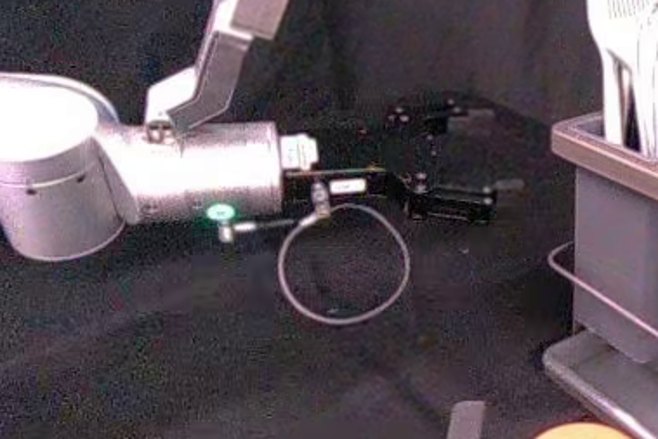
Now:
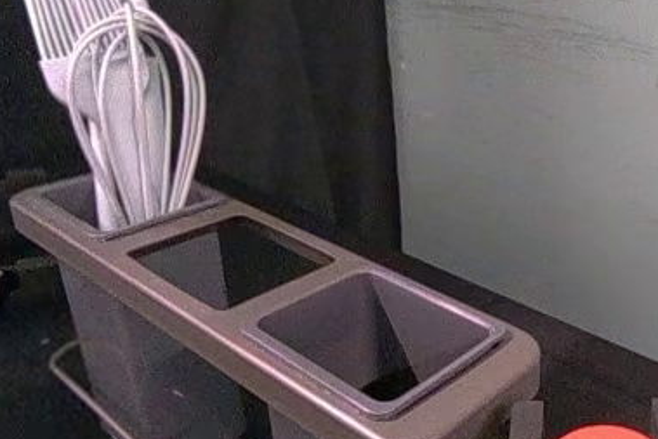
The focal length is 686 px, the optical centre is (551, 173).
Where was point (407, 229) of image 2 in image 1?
out of view
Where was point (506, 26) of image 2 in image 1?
out of view
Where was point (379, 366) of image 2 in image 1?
out of view
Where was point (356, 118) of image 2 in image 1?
hidden
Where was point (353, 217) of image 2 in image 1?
hidden
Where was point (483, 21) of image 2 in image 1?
out of view
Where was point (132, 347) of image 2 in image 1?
[647, 253]
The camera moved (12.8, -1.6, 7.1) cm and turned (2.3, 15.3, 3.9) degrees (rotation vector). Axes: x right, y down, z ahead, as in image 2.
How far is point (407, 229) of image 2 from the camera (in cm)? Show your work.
Same point in image 1: out of view, so can't triangulate
Depth by eye ≈ 105.3 cm
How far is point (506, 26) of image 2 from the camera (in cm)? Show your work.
Same point in image 1: out of view, so can't triangulate
Depth by eye ≈ 83.0 cm
